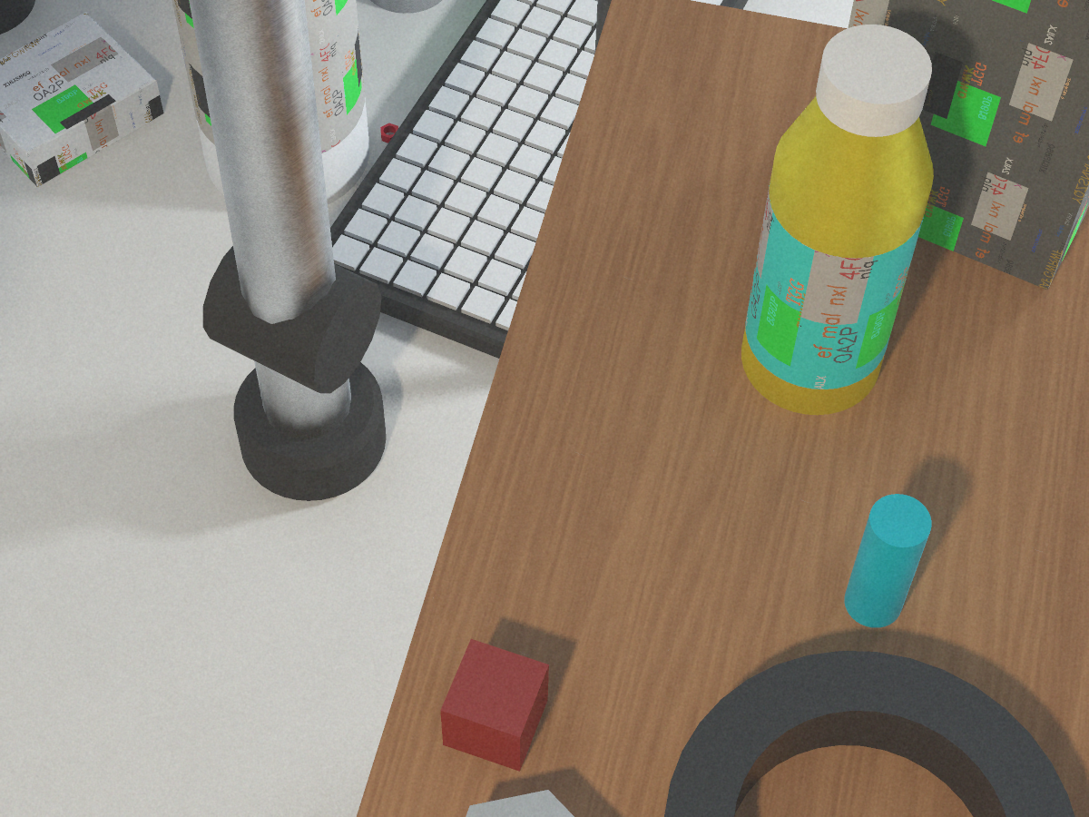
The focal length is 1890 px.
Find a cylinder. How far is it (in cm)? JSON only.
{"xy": [887, 560], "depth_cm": 54.3}
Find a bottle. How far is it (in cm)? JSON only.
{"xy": [840, 225], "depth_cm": 54.0}
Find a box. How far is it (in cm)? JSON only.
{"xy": [71, 98], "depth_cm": 99.6}
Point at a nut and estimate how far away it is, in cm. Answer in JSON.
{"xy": [387, 129], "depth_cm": 102.0}
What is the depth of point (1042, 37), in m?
0.568
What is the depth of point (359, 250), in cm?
95.5
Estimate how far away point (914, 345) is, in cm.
63.6
